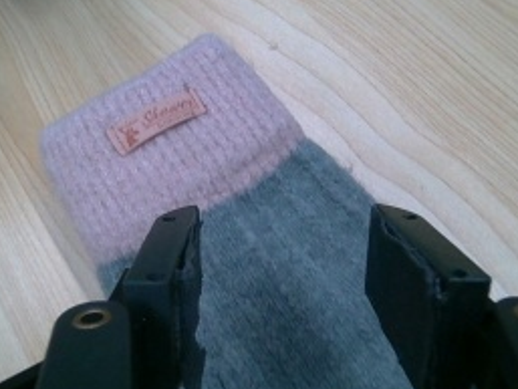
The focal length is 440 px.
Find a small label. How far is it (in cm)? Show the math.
Position in the image: (180, 107)
Opposite edges: (113, 142), (199, 97)
Size in the image = sqrt((199 - 113)**2 + (142 - 97)**2) = 97 px
Real size ~ 3.2 cm
Distance from the camera = focal length * real size / size in the image = 440 * 3.2 / 97 = 14.5 cm
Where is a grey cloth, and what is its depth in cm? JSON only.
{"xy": [305, 381], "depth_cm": 12.9}
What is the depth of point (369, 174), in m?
0.176
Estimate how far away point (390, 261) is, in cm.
8.7
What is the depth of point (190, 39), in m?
0.204
